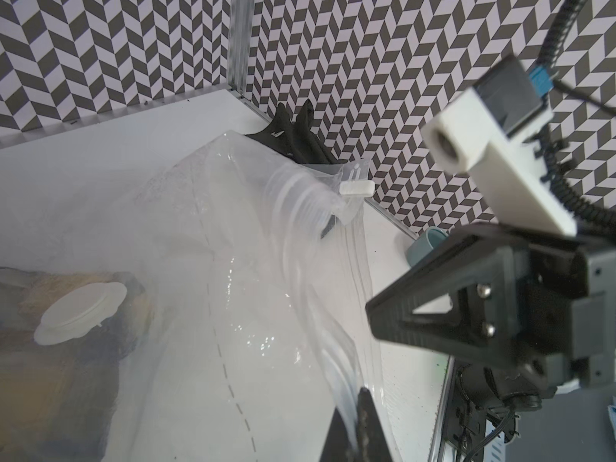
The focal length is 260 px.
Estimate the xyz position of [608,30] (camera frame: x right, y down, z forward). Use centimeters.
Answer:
(41.5, -26.2, 32.9)

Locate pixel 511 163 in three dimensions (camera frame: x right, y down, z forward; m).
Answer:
(0.095, -0.029, 0.113)

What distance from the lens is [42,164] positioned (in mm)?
398

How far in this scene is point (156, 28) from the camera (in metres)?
0.475

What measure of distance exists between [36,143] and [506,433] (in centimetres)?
83.7

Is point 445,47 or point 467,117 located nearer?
point 467,117

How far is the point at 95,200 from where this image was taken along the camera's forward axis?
39.5 cm

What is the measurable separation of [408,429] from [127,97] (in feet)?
2.286

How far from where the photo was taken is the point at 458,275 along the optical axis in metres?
0.123

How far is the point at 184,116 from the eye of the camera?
55.2cm

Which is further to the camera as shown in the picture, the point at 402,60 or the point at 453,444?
the point at 402,60

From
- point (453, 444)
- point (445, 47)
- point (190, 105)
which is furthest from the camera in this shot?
point (190, 105)

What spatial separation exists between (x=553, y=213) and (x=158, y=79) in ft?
2.081

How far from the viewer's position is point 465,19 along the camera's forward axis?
15.71 inches

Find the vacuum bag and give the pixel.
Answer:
(254,280)

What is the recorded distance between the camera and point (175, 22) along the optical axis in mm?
492

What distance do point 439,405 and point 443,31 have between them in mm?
571

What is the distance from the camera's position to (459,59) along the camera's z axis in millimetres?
427
